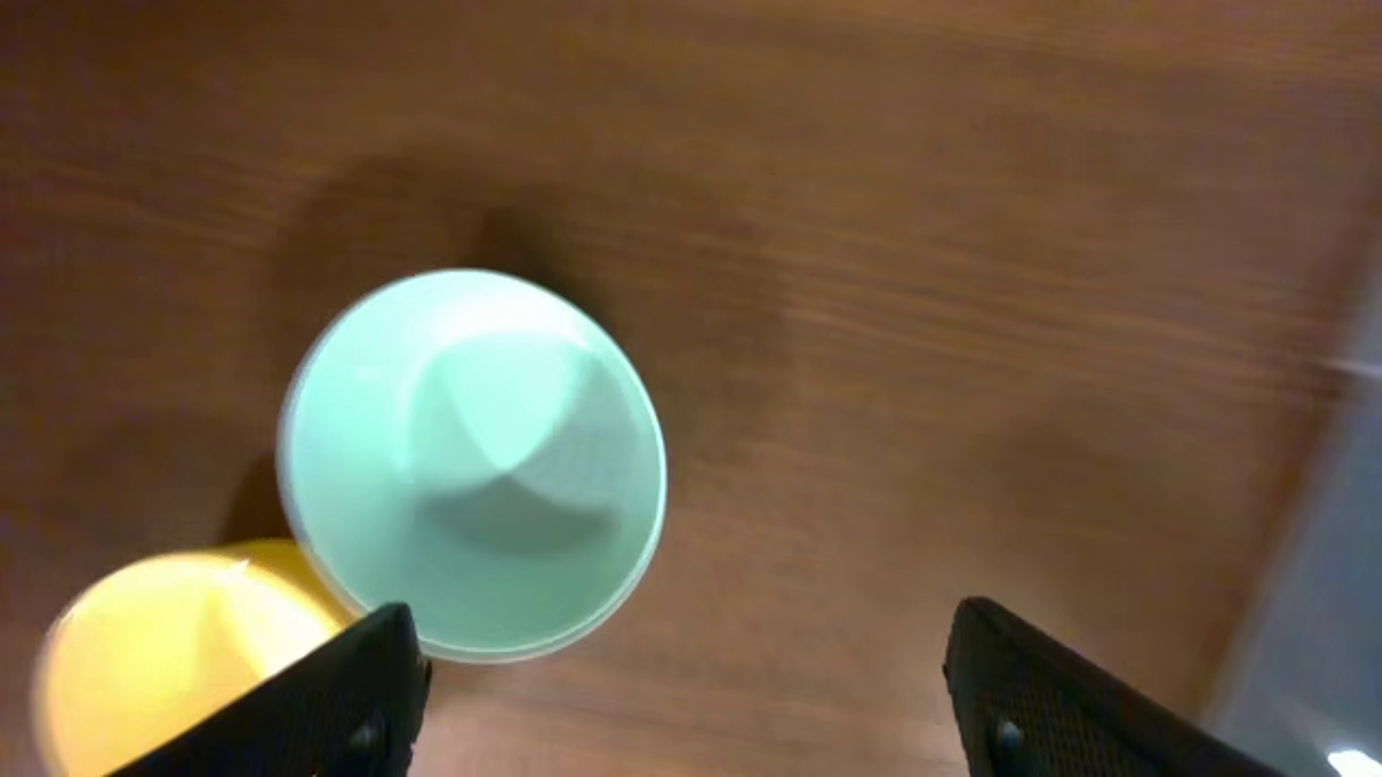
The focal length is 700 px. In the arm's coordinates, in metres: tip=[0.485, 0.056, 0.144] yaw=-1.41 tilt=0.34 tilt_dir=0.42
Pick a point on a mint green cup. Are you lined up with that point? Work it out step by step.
Mint green cup: at (471, 454)
Going straight down, the gripper lands at: (733, 430)
Offset right in the picture ~ -0.096 m
Offset up in the picture ~ -0.011 m
Picture right, in the arm's axes = (cos(yaw), sin(yaw)) = (cos(-1.41), sin(-1.41)) = (0.160, -0.987)
Picture up, in the arm's axes = (-sin(yaw), cos(yaw)) = (0.987, 0.160)
Move = offset right * picture right + offset up * picture up = -0.096 * (0.160, -0.987) + (-0.011) * (0.987, 0.160) = (-0.026, 0.093) m
Target = tip + move = (0.485, 0.056) + (-0.026, 0.093) = (0.459, 0.149) m
Length of the move = sqrt((-0.026)**2 + 0.093**2) = 0.097 m
Lined up (within 0.02 m)? 0.097 >= 0.02, so no
